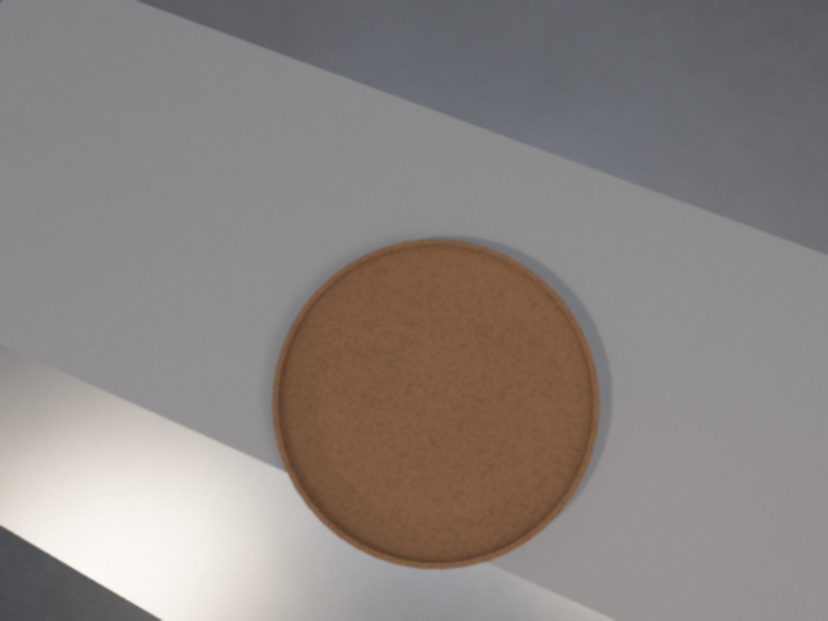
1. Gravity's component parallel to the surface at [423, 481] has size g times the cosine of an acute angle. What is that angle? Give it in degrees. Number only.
90
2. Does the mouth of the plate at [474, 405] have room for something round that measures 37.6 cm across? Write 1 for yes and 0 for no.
0
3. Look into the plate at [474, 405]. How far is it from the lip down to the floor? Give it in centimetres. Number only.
1.2
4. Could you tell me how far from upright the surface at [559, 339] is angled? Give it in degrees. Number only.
66
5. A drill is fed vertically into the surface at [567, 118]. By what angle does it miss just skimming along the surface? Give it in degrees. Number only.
90
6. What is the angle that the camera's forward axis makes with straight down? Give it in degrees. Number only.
9
